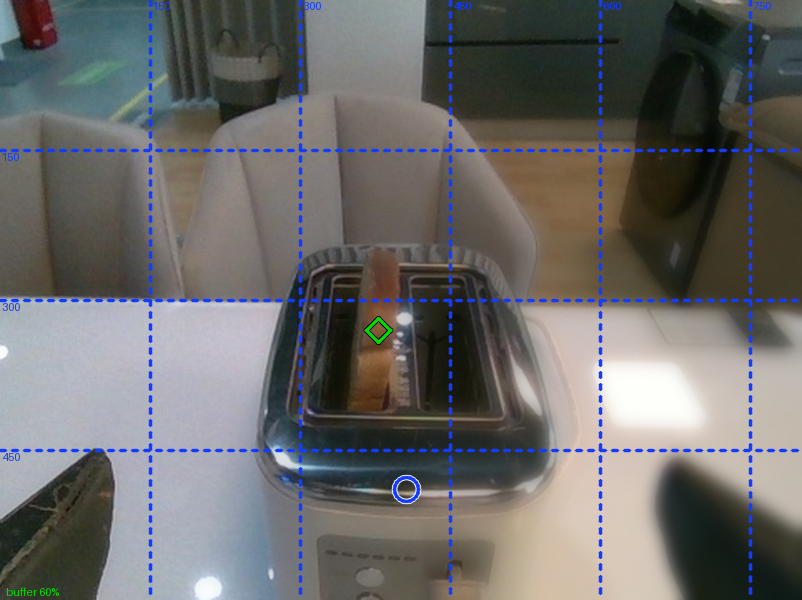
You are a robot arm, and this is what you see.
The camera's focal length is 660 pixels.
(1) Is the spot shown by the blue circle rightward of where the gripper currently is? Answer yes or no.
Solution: Yes
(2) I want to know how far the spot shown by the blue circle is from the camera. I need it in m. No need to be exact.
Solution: Approximately 0.30 m
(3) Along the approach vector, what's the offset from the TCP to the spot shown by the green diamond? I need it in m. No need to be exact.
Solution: Approximately 0.24 m
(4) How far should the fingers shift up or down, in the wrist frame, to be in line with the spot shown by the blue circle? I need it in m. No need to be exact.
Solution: Down by 0.14 m
